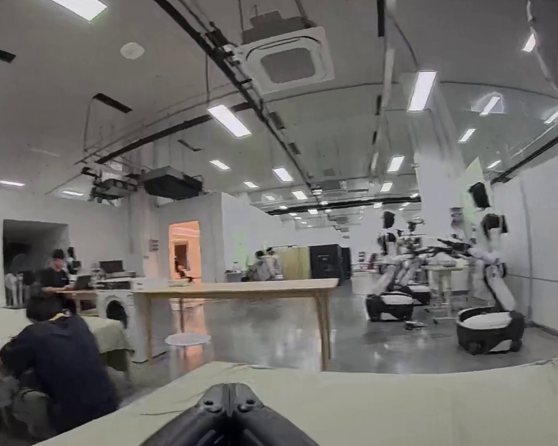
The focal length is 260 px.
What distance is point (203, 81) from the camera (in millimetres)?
5466

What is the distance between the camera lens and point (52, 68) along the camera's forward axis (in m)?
3.54

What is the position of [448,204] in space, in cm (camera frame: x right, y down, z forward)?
(369.5, -54.4, 514.3)

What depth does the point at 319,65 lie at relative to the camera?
9.904ft

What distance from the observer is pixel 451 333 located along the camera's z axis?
252.9cm

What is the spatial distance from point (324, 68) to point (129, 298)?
3494 millimetres

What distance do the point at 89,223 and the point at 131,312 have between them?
5593 mm

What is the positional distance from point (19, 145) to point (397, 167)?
1109.3 centimetres

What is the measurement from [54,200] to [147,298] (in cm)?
559.8

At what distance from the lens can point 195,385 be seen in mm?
837

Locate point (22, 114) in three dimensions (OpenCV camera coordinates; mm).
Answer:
(-6222, -3249, 4259)

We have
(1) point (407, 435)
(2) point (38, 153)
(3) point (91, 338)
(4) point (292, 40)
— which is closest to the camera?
(1) point (407, 435)

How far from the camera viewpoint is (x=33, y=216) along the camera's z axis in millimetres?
4526

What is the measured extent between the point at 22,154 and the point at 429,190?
1094.7 cm

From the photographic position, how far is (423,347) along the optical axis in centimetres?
230.6

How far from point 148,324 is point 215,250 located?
16.990ft

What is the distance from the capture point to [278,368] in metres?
1.02

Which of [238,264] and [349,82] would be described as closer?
[349,82]

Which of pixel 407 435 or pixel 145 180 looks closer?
pixel 407 435

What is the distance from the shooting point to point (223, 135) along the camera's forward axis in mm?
8069

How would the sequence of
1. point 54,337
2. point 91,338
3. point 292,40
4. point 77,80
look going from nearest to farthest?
point 54,337 < point 91,338 < point 292,40 < point 77,80

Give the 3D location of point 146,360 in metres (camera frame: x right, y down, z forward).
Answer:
(-1.251, 1.313, 2.074)

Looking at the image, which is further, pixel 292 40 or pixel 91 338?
pixel 292 40
